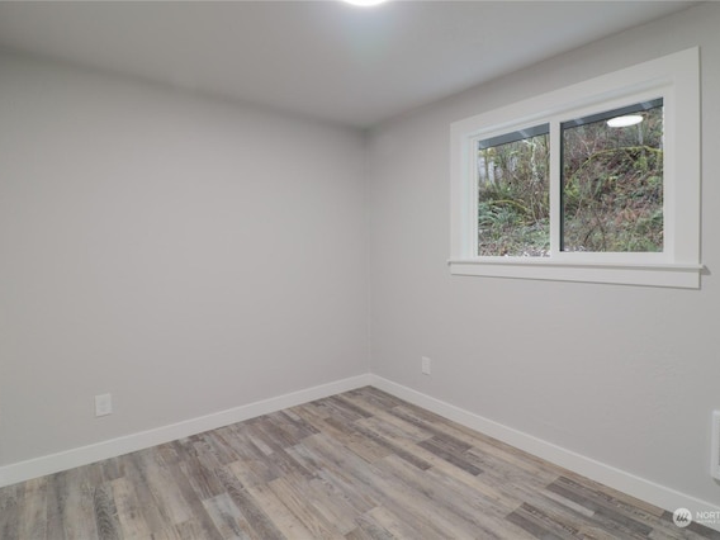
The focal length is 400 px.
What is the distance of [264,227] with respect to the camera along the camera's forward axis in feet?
10.4

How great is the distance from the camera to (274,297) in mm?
3232

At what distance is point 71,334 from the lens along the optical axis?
2.40 metres

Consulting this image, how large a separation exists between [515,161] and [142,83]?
253 cm

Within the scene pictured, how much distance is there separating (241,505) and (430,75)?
2717 millimetres

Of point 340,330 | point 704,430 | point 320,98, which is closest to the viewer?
point 704,430

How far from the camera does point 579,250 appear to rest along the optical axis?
7.82 feet

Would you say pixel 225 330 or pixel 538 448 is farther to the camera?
pixel 225 330

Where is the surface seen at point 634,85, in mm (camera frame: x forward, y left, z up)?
(2043, -1405, 945)

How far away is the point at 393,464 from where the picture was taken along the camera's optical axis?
2402 mm

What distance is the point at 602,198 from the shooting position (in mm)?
2303

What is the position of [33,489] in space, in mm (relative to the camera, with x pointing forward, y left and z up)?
(2171, 1770, -1193)

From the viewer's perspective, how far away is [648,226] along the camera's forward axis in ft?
6.92

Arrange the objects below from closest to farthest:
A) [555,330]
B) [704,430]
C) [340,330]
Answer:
[704,430]
[555,330]
[340,330]

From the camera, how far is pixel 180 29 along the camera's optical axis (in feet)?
6.60

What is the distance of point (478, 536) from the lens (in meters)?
1.79

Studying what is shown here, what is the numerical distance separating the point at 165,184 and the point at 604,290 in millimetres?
2784

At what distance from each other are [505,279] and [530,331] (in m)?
0.37

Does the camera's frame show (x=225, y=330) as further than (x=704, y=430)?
Yes

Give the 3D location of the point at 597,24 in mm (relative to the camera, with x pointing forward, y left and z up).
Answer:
(1994, -1187, 1226)

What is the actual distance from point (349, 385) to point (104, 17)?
3079mm

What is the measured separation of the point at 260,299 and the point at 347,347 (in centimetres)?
99
